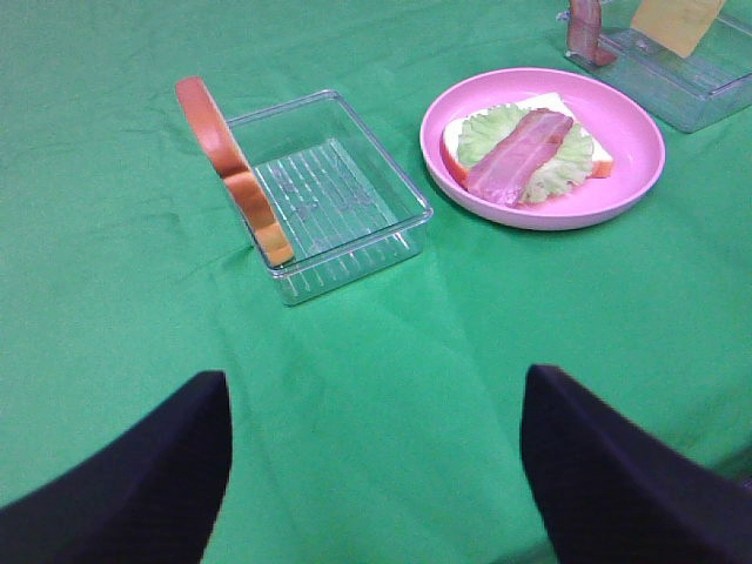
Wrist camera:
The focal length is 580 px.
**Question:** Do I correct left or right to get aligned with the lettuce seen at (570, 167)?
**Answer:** Right.

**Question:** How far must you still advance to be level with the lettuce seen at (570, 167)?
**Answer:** 0.384 meters.

